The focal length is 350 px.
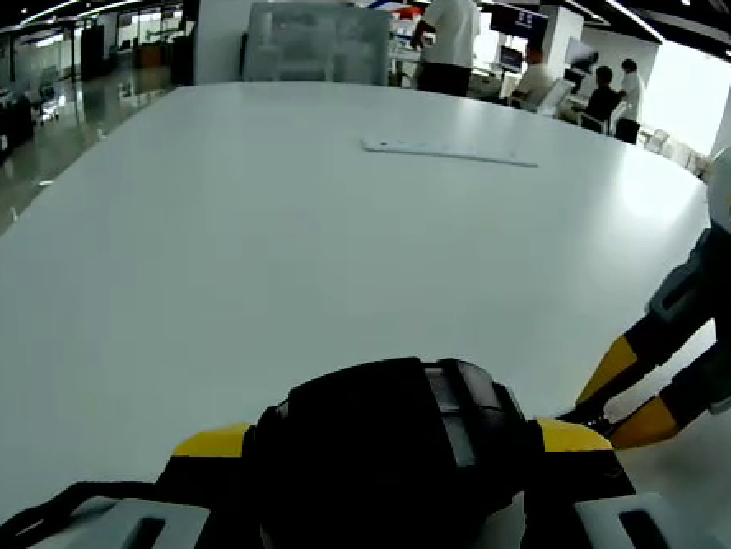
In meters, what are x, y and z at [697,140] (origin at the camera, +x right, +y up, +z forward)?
(4.990, 1.996, 3.177)

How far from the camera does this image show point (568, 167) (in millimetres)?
480

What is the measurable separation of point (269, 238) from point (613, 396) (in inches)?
10.16

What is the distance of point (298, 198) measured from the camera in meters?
0.307

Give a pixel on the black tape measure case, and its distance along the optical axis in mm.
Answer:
[386,473], 68 mm

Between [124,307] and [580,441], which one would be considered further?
[124,307]

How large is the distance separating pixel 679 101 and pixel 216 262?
6529 millimetres

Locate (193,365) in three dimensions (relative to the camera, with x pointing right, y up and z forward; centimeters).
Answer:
(-9.4, -4.9, 16.9)

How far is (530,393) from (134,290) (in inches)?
10.13

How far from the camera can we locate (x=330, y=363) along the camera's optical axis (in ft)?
0.591

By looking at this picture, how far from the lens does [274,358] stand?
0.179m

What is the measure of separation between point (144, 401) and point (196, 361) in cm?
3.9

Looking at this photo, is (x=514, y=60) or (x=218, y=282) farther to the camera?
(x=514, y=60)

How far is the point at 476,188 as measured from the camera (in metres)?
0.359

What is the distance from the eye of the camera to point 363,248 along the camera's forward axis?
0.845 ft

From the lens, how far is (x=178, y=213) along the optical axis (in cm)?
27.4

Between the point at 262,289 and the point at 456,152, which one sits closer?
the point at 262,289

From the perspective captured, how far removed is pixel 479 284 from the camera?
9.29 inches
